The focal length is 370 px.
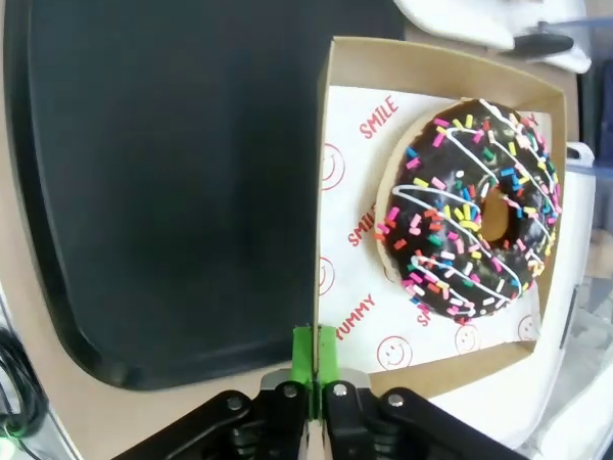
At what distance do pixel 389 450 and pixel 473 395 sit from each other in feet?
0.87

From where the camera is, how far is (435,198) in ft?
0.42

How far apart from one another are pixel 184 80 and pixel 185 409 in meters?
0.22

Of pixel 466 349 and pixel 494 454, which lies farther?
pixel 466 349

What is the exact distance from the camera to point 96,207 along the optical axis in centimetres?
20.0

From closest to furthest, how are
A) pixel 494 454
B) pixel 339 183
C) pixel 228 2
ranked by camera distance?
pixel 494 454 → pixel 339 183 → pixel 228 2

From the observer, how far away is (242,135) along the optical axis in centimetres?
21.3

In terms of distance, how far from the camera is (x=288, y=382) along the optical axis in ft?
0.34

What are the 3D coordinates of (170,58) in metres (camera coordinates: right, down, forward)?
(-0.079, -0.101, 0.193)

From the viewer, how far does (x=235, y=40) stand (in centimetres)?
19.9

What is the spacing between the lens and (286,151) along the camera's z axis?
8.68 inches

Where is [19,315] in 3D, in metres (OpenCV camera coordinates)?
(-0.196, 0.057, 0.197)

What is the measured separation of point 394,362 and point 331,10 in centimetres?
20.7

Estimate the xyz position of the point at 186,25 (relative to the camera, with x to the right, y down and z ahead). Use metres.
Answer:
(-0.070, -0.122, 0.191)

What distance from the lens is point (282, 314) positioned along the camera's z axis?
0.24 m

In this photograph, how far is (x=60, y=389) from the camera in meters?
0.21

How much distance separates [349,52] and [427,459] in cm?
12.9

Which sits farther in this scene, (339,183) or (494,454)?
(339,183)

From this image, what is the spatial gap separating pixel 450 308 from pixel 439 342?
4.3cm

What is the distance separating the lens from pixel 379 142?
0.15m

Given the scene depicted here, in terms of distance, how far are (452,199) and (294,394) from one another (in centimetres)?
8.6

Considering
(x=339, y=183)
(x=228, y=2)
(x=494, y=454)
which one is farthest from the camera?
(x=228, y=2)

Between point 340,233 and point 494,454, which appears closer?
point 494,454
